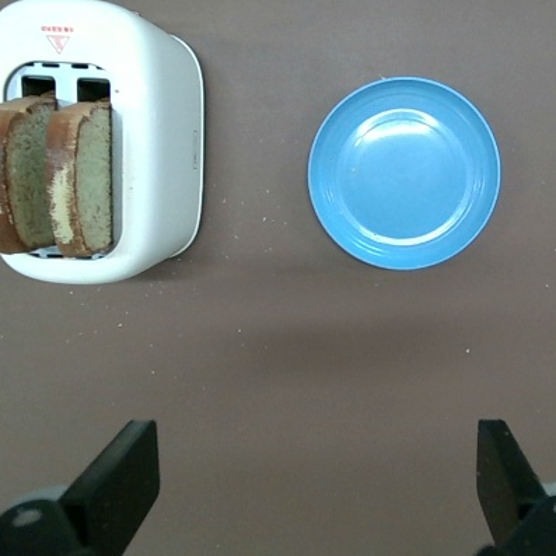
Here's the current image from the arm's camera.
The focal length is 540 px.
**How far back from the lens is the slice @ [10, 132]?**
About 350 mm

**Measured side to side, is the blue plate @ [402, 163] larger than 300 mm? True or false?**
False

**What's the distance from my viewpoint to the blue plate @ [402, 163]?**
About 576 mm

